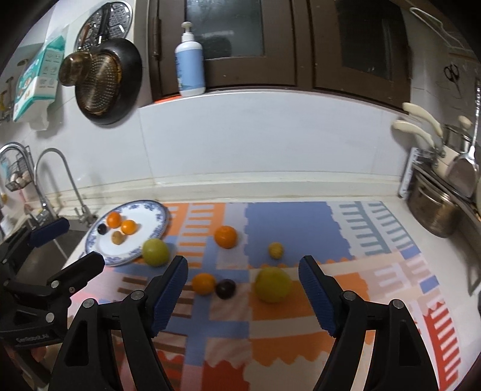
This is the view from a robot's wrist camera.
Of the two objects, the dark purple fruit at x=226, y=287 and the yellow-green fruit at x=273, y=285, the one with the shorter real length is the dark purple fruit.
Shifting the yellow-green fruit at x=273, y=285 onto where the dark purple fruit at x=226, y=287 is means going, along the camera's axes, 59 millimetres left, 10 millimetres down and 20 millimetres forward.
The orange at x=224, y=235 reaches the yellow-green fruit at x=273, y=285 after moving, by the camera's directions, 67 millimetres right, 49 millimetres down and 94 millimetres back.
